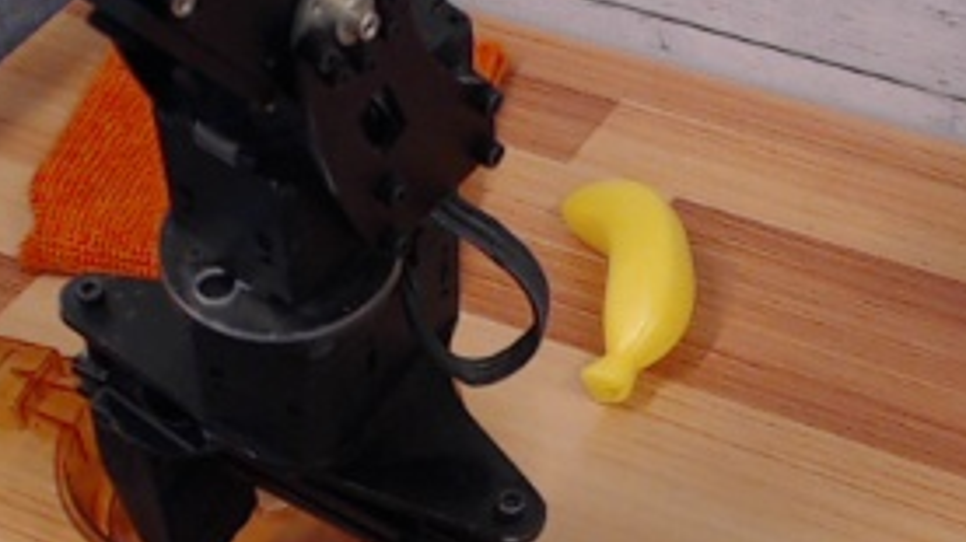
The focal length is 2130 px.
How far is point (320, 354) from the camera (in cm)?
34.8
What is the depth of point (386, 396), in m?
0.384
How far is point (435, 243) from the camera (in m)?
0.372
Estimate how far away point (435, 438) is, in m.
0.382
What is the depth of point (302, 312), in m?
0.338
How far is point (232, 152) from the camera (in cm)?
31.3
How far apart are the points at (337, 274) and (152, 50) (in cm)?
4.5
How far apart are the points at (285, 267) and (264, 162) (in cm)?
2.1
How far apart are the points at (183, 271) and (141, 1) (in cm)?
9.3
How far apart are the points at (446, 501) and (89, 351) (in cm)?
8.3
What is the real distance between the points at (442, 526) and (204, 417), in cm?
4.8
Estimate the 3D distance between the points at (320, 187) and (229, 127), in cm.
1.6
